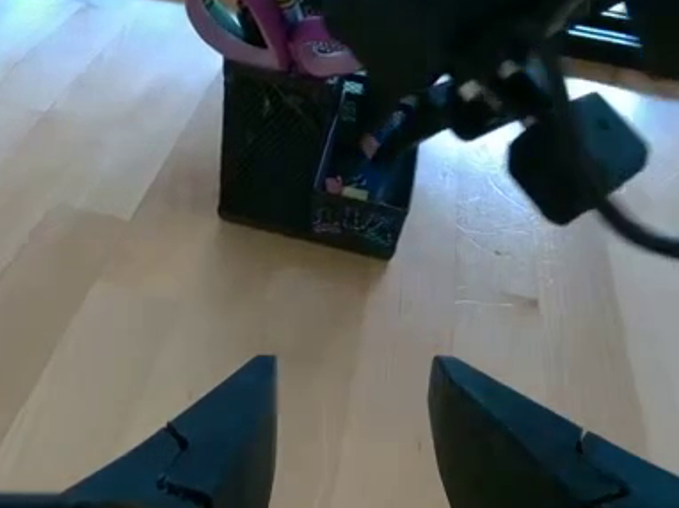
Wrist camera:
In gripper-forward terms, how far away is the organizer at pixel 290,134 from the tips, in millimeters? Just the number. 199
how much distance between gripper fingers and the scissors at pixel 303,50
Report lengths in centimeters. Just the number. 17.0
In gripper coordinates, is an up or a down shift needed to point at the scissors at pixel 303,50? up
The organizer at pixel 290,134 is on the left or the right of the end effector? left
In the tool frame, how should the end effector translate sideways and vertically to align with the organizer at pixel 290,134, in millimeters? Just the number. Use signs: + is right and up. [-10, 28]
